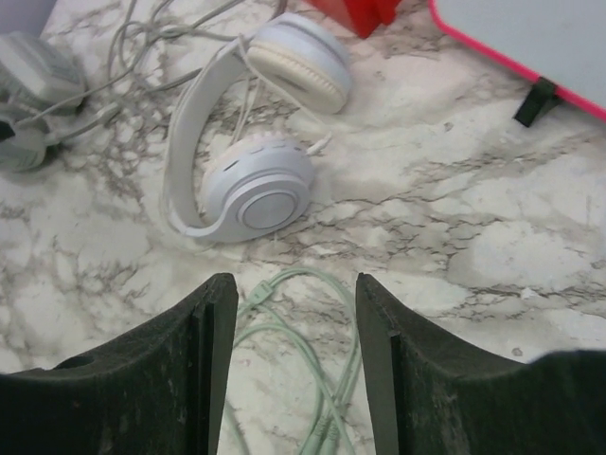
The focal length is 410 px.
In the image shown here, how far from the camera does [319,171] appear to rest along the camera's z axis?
0.35 meters

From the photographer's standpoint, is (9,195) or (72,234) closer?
(72,234)

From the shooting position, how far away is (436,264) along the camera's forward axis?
28.7 centimetres

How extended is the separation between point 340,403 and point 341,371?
0.071 feet

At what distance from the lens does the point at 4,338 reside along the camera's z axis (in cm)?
47.1

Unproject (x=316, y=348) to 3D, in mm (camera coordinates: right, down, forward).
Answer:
(10, 91, 308)

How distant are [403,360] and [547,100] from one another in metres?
0.25

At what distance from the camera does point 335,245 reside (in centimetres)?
32.4

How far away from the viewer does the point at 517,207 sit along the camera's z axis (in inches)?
10.79

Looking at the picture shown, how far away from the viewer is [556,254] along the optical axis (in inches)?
10.10

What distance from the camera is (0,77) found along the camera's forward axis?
0.47 metres

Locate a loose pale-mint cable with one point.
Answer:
(323, 427)

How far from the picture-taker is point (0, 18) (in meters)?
0.64

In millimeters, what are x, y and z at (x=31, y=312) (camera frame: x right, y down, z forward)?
(-307, 96, 464)

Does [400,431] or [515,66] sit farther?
[515,66]

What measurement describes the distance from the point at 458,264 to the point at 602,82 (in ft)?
0.45

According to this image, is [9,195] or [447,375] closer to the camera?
[447,375]

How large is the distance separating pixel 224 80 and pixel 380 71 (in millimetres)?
157
